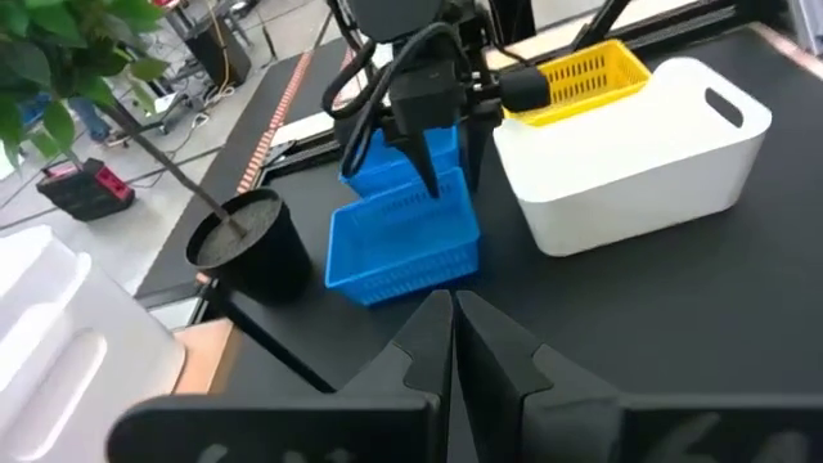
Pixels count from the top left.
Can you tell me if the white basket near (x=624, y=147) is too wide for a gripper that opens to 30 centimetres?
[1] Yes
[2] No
2
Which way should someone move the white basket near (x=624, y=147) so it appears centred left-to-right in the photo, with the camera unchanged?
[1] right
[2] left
2
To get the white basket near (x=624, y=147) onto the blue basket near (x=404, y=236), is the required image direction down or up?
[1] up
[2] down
2
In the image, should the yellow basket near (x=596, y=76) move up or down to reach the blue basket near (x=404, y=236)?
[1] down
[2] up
1
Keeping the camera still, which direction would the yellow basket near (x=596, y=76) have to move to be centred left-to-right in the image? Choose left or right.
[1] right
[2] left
2
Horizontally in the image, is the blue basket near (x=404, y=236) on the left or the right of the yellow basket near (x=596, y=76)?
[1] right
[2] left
2
